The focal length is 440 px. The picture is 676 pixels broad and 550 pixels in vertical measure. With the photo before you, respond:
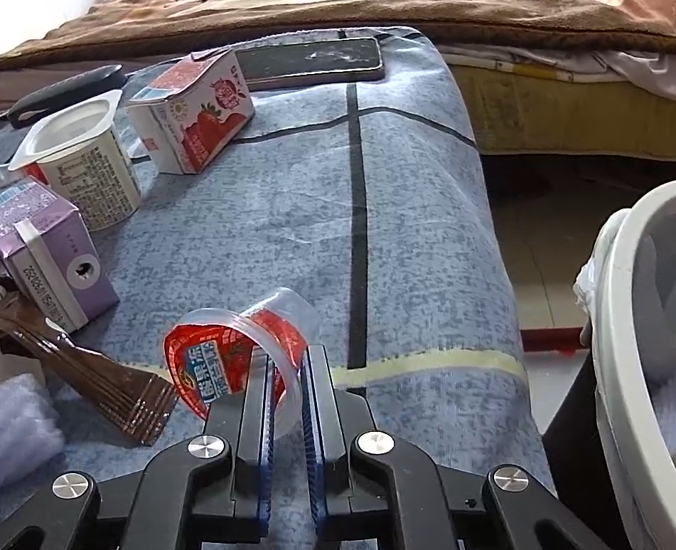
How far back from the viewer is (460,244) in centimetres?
17.8

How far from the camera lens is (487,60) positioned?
2.006 ft

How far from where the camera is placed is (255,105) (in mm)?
286

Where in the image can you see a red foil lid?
(244, 349)

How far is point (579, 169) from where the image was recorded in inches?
37.34

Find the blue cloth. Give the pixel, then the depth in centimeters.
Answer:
(397, 221), 19.0 centimeters

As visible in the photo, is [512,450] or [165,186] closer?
[512,450]

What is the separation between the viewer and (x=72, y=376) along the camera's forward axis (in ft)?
0.430

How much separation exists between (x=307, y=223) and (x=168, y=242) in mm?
69

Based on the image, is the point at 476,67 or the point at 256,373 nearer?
the point at 256,373

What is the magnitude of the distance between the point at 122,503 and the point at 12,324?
0.368ft

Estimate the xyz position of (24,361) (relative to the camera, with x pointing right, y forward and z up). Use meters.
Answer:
(-0.126, 0.143, -0.037)

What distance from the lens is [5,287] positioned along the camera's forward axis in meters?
0.159

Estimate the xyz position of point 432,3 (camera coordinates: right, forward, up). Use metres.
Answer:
(0.176, 0.634, 0.455)

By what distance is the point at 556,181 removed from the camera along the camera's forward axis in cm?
99.7

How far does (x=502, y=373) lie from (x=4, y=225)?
0.204 meters

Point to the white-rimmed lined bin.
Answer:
[646,399]

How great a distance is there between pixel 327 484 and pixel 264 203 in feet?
0.538

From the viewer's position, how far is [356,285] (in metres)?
0.173
